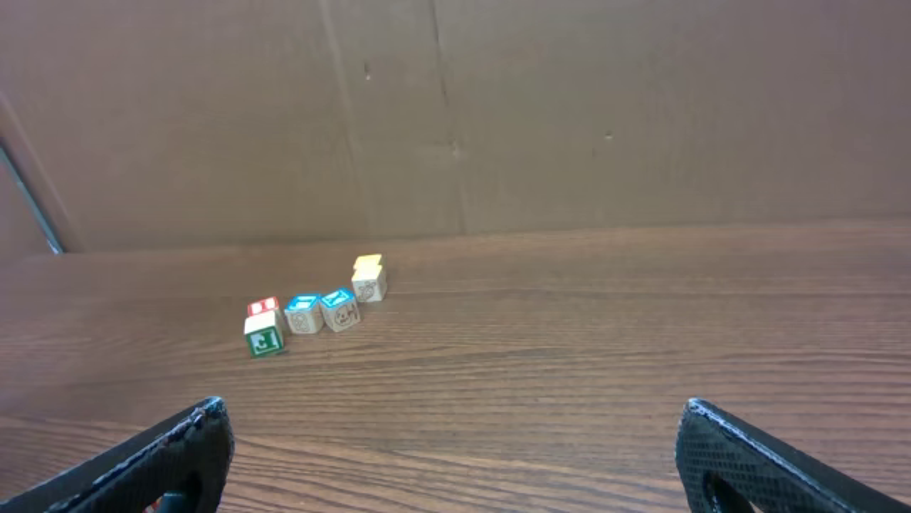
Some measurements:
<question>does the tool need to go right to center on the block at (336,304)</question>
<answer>no</answer>
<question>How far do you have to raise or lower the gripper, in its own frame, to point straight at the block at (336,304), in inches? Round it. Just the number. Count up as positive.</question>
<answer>-7</answer>
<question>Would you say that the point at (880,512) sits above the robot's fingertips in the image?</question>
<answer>no</answer>
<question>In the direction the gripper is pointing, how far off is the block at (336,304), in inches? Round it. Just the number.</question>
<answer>13</answer>
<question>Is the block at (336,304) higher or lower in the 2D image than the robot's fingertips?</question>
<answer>higher</answer>
